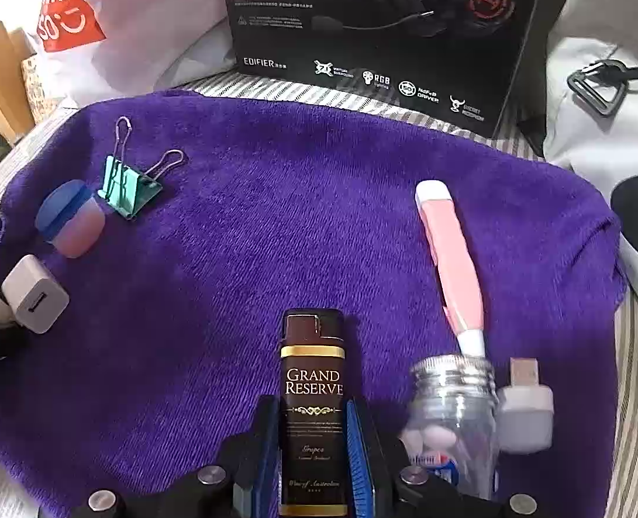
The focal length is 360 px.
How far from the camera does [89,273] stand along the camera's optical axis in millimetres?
164

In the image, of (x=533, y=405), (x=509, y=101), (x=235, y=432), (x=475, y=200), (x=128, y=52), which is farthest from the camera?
(x=128, y=52)

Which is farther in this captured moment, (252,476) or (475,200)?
(475,200)

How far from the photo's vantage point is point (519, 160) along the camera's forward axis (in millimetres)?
153

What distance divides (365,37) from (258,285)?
180 mm

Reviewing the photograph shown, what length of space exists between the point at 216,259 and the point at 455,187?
12.1 cm

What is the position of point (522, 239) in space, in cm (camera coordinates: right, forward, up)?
(10.0, 15.8, 1.3)

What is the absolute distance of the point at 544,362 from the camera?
0.126 m

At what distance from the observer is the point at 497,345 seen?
0.134m

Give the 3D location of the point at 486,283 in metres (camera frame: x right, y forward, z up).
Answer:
(0.076, 0.151, -0.009)

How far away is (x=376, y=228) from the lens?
0.557 feet

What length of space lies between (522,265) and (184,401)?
0.536 ft

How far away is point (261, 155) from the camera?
0.645 ft

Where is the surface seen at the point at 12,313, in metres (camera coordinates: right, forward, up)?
(-0.154, 0.131, -0.020)

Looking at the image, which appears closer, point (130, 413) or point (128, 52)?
point (130, 413)

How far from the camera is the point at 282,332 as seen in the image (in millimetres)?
128

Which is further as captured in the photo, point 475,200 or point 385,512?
point 475,200

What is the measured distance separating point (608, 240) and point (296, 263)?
147 mm

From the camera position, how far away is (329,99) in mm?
249

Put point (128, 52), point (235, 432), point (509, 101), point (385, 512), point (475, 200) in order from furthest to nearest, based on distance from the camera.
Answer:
point (128, 52) > point (509, 101) > point (475, 200) > point (235, 432) > point (385, 512)

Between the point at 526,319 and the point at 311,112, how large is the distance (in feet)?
0.472

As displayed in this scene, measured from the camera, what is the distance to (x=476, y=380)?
0.099 meters

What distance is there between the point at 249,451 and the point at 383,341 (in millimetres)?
75
